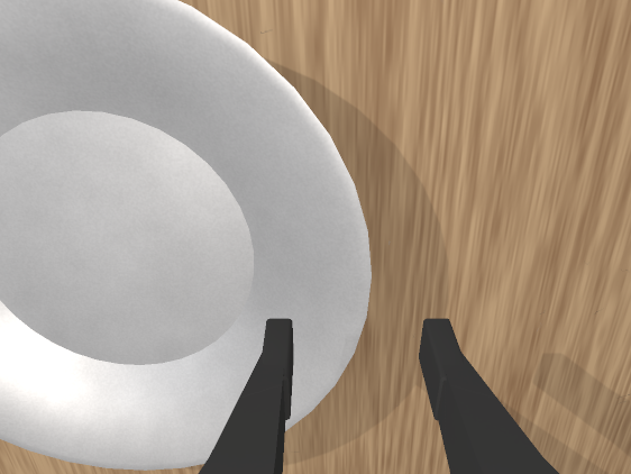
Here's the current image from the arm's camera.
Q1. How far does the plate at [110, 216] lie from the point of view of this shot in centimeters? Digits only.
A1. 14.4

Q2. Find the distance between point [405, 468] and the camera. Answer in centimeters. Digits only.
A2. 19.8

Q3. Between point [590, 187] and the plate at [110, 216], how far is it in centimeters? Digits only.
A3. 13.9

